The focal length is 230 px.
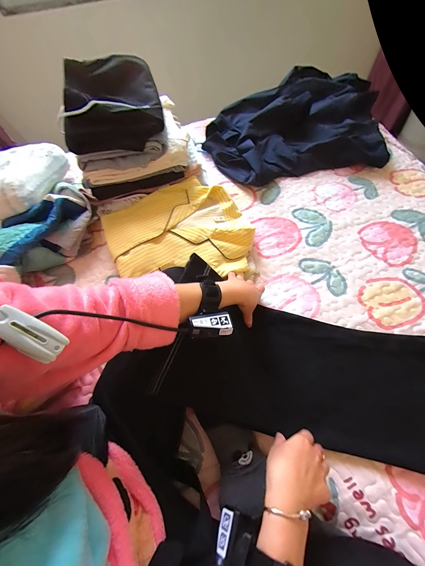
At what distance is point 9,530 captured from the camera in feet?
0.476

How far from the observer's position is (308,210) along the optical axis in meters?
0.660

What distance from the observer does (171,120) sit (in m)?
0.663

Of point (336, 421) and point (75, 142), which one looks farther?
point (75, 142)

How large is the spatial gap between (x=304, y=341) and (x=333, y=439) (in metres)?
0.174

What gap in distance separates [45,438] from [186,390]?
0.268 m

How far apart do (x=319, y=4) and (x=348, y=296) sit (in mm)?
1665

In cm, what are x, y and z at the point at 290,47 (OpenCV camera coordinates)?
(48.3, -146.2, 140.2)

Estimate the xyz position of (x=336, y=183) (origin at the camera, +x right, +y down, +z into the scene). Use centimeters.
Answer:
(38.2, -30.9, 70.0)

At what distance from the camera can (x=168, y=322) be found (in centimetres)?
33.0

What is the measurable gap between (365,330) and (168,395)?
434mm

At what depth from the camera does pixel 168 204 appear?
60.3 cm

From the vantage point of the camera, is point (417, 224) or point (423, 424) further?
point (417, 224)

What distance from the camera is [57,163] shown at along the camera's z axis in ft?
2.153

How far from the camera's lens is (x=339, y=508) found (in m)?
0.370

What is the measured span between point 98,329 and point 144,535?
27.2 centimetres

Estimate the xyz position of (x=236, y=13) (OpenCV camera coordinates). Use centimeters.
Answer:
(12.0, -133.8, 112.2)

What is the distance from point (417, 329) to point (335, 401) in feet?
0.824

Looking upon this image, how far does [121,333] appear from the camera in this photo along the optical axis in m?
0.292

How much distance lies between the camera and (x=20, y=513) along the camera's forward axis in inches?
6.04

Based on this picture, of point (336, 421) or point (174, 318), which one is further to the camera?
point (336, 421)

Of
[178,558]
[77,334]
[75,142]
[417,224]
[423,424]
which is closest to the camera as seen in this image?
[77,334]

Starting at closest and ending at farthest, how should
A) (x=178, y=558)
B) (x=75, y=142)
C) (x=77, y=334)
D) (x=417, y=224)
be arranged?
(x=77, y=334), (x=178, y=558), (x=75, y=142), (x=417, y=224)
